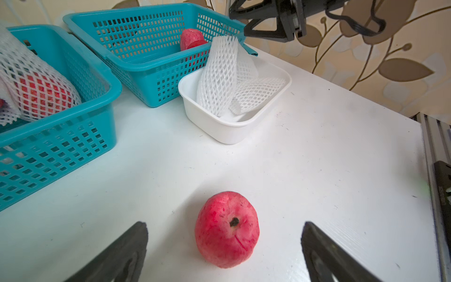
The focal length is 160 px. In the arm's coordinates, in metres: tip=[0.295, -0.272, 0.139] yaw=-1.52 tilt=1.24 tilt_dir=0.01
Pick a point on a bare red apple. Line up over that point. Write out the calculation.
Bare red apple: pixel (227, 229)
Where the gripper would land: (215, 254)
Offset right in the image ≈ 0.010 m
Offset up in the image ≈ 0.017 m
Image right, in the arm's axes = (cos(yaw), sin(yaw)) = (cos(-1.52), sin(-1.52)) = (0.051, -0.999)
Image up, in the arm's axes = (-sin(yaw), cos(yaw)) = (0.999, 0.051)
Move = offset right × image right + offset up × image up = 0.010 × (0.051, -0.999) + 0.017 × (0.999, 0.051) = (0.017, -0.009) m
Target = tip + move = (0.295, -0.272) + (0.017, -0.009) = (0.312, -0.281) m
Length of the move = √(0.017² + (-0.009)²) = 0.019 m
Lined up before moving (within 0.02 m)? 0.019 < 0.02, so yes
